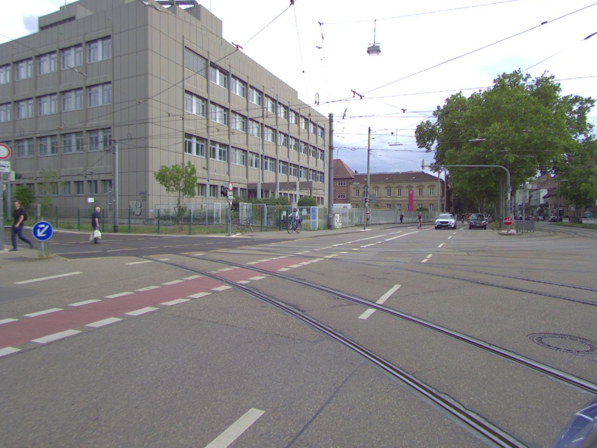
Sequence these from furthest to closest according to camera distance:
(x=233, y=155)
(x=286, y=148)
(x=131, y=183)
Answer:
(x=286, y=148)
(x=233, y=155)
(x=131, y=183)

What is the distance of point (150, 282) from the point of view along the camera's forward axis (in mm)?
8117

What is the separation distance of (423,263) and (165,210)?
33.4 m

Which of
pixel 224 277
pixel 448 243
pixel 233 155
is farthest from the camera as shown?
pixel 233 155

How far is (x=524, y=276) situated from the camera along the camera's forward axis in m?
9.64

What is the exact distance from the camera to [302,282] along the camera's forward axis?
8341 mm

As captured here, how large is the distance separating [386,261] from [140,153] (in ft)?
108

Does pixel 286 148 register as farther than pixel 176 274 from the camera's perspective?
Yes

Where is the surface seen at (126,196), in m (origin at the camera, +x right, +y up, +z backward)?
(-17.67, 2.73, -38.96)

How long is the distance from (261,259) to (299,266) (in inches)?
74.1

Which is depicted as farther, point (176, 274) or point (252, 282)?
point (176, 274)

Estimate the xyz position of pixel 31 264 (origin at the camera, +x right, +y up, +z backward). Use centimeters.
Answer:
(-747, -108, -1049)

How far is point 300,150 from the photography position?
72389 millimetres

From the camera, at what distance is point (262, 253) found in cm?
1404

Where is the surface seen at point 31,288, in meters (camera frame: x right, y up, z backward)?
(-5.44, -1.25, -7.63)

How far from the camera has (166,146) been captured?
39.9 m

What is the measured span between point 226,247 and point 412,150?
21564 millimetres

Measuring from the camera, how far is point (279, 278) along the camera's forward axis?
880 cm

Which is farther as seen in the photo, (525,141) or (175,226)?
(525,141)

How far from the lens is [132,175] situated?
38555 mm

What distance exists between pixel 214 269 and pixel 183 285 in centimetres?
212

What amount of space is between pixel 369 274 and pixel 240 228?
66.0ft

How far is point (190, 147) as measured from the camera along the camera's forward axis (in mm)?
47633
